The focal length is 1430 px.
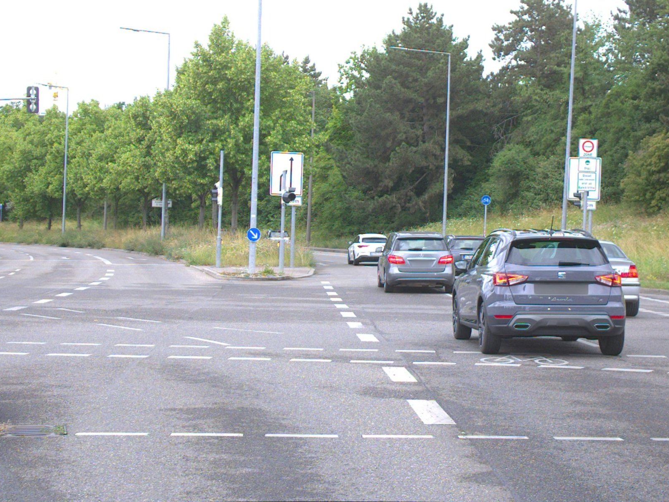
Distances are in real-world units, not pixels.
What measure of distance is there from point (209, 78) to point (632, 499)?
5610 cm

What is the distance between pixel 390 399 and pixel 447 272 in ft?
73.7

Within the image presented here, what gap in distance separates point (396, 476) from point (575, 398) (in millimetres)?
4491

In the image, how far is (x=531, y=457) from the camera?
9.60 meters

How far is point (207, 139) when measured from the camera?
61060 mm

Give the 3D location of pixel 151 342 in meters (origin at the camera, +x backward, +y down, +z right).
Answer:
(-18.59, 1.18, -2.38)

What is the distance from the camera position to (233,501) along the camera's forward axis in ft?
25.9

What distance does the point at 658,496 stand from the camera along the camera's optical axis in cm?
823

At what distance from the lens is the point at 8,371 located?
14.4m

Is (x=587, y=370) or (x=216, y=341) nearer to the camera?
(x=587, y=370)

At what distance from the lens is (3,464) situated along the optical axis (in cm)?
908

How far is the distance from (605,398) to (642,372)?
2.64 m

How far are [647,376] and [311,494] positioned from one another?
7.76 metres

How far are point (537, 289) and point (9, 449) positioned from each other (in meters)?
8.28

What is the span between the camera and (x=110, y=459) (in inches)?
366

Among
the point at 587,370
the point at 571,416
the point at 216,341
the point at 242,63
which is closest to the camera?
the point at 571,416

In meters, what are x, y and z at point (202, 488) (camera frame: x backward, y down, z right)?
(-8.30, 1.37, -0.76)

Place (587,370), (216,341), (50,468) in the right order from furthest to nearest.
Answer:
(216,341), (587,370), (50,468)

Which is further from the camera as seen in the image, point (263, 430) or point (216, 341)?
point (216, 341)

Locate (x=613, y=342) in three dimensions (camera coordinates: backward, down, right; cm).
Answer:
(-1705, 108, 331)

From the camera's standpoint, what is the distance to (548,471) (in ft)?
29.7

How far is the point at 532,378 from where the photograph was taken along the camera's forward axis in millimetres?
14673

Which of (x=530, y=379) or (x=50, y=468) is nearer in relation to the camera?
(x=50, y=468)
